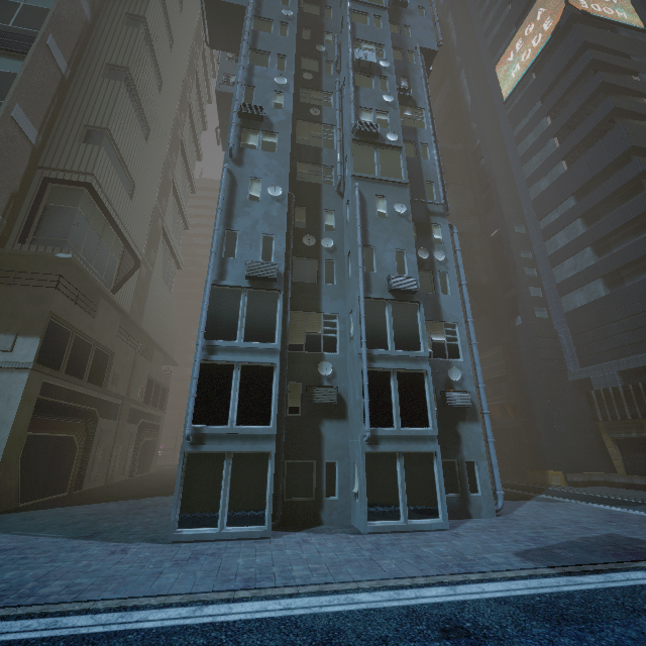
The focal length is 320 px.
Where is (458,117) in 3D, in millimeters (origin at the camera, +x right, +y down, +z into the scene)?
(16589, -25100, 39469)

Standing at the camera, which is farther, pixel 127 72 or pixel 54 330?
pixel 127 72

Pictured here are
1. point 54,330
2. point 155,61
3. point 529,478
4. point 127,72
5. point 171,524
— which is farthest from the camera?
point 155,61

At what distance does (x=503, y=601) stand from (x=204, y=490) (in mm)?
8287

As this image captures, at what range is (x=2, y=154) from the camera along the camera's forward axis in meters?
16.5

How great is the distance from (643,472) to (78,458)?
35.9 metres

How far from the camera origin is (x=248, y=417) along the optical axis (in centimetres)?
1126

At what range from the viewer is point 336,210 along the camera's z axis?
1686cm

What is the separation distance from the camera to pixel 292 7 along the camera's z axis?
19.8 metres

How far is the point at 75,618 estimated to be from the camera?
551 cm

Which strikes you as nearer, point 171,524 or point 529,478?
point 171,524

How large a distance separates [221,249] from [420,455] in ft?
36.4

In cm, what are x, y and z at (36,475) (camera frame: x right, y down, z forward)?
(-1433, 766, 1617)

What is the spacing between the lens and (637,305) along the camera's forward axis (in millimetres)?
22234

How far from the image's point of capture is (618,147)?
24125 millimetres

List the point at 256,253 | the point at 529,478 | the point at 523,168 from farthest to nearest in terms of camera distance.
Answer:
1. the point at 523,168
2. the point at 529,478
3. the point at 256,253

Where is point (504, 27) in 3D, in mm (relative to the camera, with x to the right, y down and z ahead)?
(21140, -34449, 37688)

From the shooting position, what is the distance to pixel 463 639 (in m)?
4.90

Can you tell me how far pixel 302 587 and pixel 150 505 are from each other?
12.4 metres

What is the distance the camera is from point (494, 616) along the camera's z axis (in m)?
5.57

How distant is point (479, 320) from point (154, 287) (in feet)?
104

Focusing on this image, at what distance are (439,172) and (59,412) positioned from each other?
25538 mm

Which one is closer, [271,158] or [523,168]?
[271,158]
